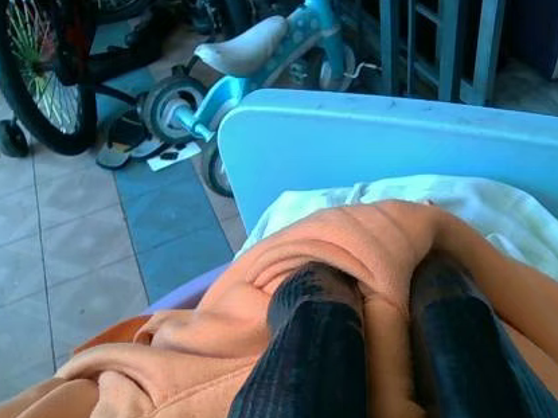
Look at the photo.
Between pixel [230, 6] and the orange garment located at [171, 397], the lens is nearest to the orange garment located at [171, 397].
Between pixel [238, 195] and pixel [195, 118], the lens is nearest to pixel [238, 195].
Between pixel [320, 16] and pixel [381, 282], the lens is nearest to pixel [381, 282].
Between pixel [192, 165] and pixel [301, 368], the lens is nearest to pixel [301, 368].
As the crow flies, the orange garment located at [171, 397] to pixel [238, 195] is 27 cm.
Straight-line distance, pixel [301, 368] to pixel [320, 16]: 128 cm.
